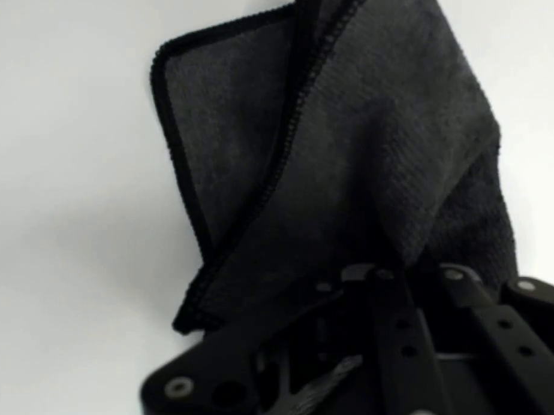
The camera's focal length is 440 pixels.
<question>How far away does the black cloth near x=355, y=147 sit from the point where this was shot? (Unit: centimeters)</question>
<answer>Close to 14.8 cm.</answer>
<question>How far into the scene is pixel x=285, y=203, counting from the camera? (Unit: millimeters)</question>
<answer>Maybe 164 mm.</answer>
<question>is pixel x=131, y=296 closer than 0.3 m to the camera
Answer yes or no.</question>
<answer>Yes.</answer>
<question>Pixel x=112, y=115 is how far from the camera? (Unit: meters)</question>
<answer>Depth: 0.200 m.</answer>
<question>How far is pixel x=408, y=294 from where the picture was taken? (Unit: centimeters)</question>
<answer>It's about 11.3 cm away.</answer>
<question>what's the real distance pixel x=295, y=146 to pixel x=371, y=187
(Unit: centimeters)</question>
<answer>Around 3.1 cm, point to point.</answer>
